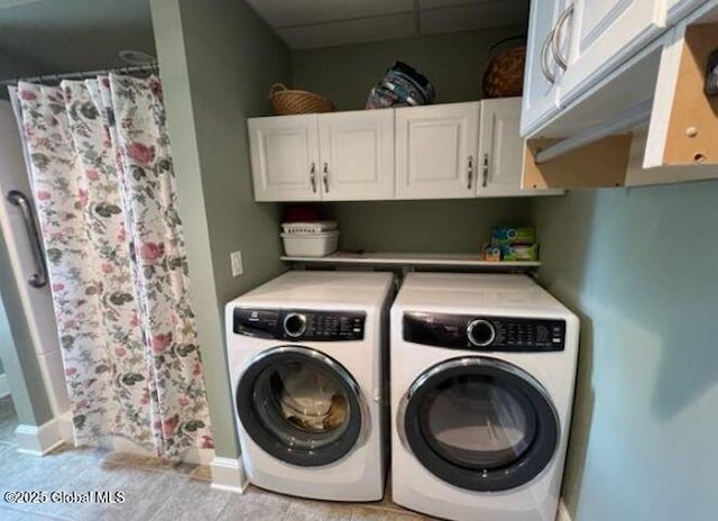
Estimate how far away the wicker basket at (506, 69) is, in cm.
147.2
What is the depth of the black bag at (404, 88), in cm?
160.0
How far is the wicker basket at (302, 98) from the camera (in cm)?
170.6
